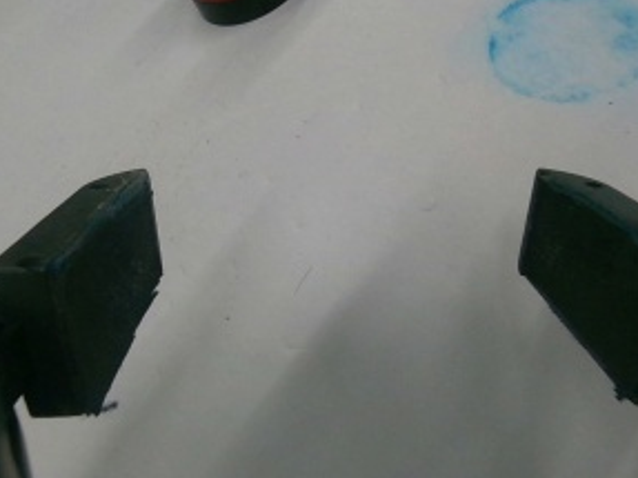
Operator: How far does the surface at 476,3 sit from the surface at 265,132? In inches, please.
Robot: 3.3
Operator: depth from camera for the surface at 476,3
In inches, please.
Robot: 6.4
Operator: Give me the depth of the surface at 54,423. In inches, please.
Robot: 5.2
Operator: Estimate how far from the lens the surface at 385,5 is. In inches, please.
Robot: 6.9
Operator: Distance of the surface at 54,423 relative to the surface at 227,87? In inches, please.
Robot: 4.9
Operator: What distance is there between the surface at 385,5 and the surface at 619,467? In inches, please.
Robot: 6.2
